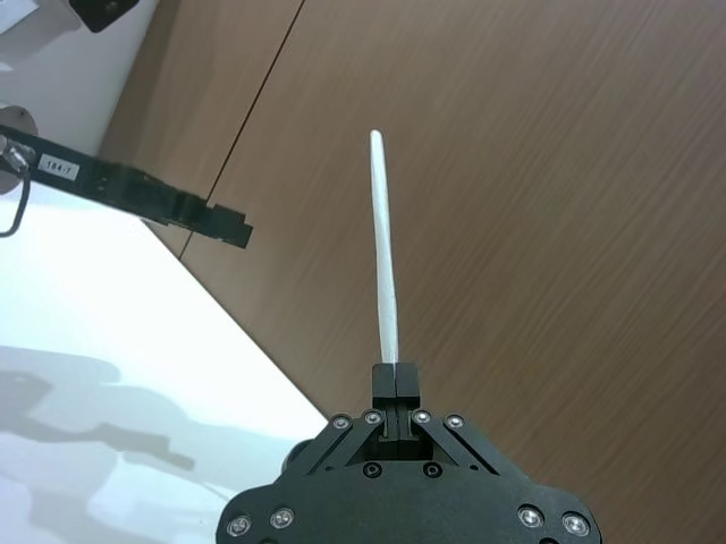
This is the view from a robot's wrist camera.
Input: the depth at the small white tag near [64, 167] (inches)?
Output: Looks like 10.0 inches.
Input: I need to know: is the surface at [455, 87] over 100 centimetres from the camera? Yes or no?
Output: no
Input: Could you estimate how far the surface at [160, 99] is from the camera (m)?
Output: I'd say 0.788 metres.
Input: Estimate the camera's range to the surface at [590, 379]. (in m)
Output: Its depth is about 0.418 metres.
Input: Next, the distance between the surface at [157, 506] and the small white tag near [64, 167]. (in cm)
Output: Roughly 26.2 centimetres.
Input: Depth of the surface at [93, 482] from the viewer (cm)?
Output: Depth: 33.7 centimetres.
